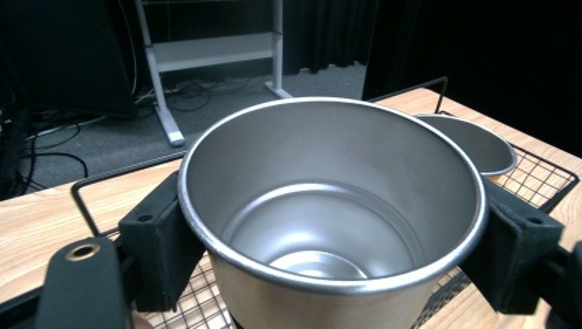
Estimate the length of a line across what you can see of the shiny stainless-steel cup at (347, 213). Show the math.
True size ≈ 6.4 cm
Endpoints: (184, 213), (485, 213)
Size in pixels = 485 - 184 = 301 px
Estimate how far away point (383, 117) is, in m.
0.095
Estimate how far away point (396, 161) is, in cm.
9.9
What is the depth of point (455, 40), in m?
1.164
